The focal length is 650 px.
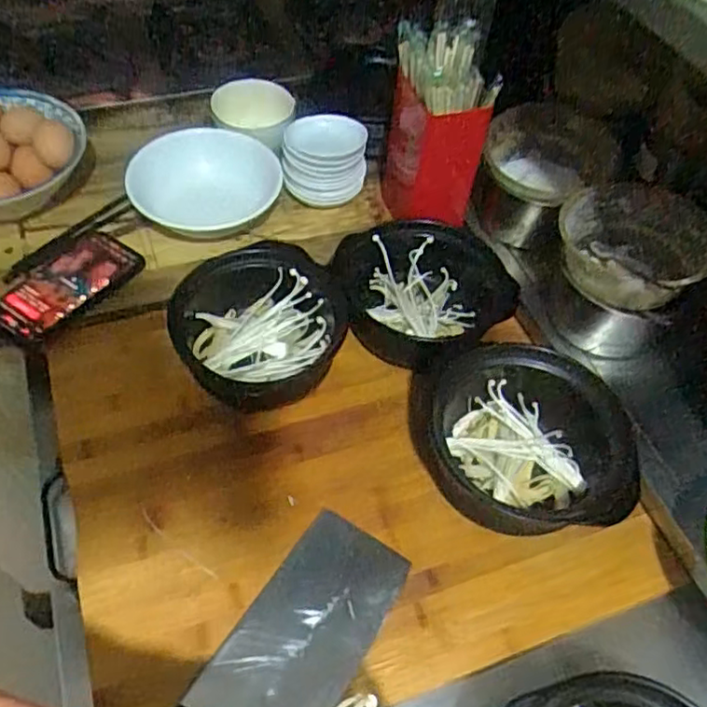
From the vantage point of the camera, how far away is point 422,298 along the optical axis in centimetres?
70.4

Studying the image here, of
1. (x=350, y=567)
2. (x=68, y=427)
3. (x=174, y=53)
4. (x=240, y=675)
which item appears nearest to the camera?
(x=240, y=675)

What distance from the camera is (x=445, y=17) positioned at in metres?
0.652

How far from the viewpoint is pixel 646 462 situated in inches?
24.32

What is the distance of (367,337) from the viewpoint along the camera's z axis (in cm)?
66.3

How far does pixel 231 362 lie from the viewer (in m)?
0.632

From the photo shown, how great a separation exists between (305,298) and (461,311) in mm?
173

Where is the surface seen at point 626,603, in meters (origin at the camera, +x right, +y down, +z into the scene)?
(0.229, 0.209, 0.544)

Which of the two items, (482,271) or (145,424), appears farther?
(482,271)

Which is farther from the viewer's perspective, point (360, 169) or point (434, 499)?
point (360, 169)

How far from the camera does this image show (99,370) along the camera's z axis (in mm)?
651

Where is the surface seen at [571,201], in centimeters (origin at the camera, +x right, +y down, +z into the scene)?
(21.6, -15.0, 64.3)

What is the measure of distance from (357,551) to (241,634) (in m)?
0.115

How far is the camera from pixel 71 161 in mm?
697

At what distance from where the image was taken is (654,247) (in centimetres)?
68.0

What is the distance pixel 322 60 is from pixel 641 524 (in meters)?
0.670

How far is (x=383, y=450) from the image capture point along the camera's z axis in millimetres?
615

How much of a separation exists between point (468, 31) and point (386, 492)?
1.554ft

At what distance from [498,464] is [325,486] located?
15.7cm

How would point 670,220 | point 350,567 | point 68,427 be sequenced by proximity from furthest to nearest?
point 670,220
point 68,427
point 350,567

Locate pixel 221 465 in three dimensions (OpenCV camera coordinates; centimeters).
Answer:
(-12.2, 10.4, 60.2)

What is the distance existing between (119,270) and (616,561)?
1.840 feet

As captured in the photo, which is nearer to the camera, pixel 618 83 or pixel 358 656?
pixel 358 656
